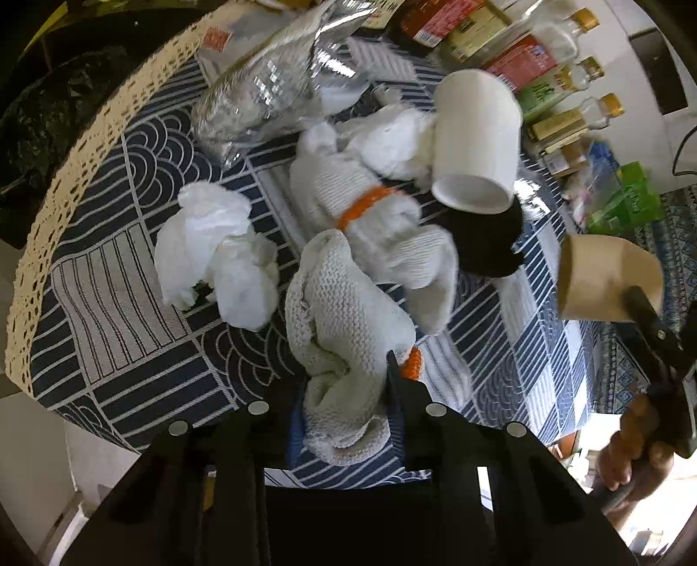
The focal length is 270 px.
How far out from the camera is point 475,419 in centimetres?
19.4

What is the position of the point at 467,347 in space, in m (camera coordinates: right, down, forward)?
(0.095, 0.052, 0.198)

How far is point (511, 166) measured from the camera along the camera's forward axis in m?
0.134

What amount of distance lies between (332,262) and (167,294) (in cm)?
8.0

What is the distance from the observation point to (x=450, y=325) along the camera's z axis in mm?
194

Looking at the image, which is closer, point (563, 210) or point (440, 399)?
point (440, 399)

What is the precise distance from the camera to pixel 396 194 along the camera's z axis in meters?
0.124

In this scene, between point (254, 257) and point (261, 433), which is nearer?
point (261, 433)

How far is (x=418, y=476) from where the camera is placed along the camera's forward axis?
163 millimetres

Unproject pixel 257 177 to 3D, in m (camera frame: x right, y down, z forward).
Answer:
(-0.056, -0.064, 0.149)

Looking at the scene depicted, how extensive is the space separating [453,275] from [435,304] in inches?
0.72

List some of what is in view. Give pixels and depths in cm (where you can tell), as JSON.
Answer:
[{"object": "tipped white paper cup", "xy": [475, 139], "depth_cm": 12.8}, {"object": "white knit glove", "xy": [344, 314], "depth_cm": 10.1}, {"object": "crumpled tissue", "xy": [217, 253], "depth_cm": 9.4}, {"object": "patterned tablecloth", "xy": [108, 297]}]

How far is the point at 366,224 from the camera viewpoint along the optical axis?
0.121m

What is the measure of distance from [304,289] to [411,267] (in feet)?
0.160

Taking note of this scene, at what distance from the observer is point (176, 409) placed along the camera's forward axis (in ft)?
0.356

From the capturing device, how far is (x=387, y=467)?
154 mm

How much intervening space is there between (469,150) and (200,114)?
149 millimetres

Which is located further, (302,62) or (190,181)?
(190,181)
